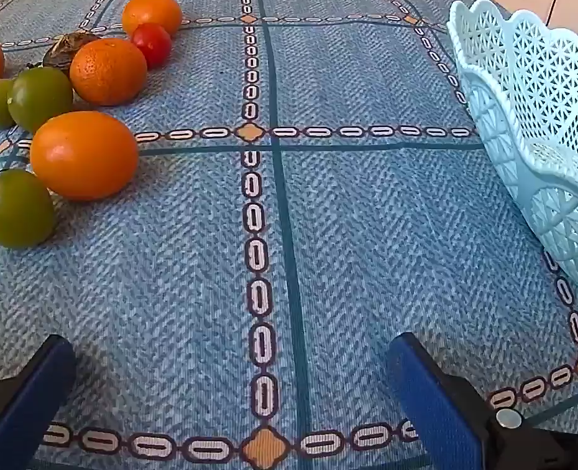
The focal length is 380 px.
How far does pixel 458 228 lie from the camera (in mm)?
146

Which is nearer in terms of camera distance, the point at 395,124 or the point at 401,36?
the point at 395,124

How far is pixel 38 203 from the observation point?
0.371 ft

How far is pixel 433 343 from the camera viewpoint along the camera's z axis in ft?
0.391

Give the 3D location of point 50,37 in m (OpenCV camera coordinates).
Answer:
(-0.175, -0.152, 0.219)

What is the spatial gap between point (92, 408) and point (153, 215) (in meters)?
0.073

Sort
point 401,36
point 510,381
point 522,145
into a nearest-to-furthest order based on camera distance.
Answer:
point 522,145 < point 510,381 < point 401,36

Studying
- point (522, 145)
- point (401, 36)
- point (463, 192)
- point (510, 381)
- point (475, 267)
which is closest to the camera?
point (522, 145)

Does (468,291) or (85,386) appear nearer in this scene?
(85,386)

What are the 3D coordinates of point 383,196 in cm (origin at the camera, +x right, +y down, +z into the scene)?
(3.9, -1.6, 15.4)

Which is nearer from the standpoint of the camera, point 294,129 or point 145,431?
point 145,431

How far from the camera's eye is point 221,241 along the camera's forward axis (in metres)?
0.134

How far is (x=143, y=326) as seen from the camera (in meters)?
0.112

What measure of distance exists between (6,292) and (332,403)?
11.8cm

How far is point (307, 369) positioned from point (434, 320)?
0.047 meters

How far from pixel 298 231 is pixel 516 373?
9.7 centimetres

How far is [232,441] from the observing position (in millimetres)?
95

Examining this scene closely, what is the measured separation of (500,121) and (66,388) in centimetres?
14.7

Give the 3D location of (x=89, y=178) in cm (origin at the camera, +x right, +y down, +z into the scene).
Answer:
(-7.0, -2.0, 12.2)

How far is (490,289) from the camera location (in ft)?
0.431

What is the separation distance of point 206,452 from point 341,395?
4.3 centimetres

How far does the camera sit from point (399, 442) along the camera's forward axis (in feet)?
0.326

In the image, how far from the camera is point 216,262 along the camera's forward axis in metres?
0.129
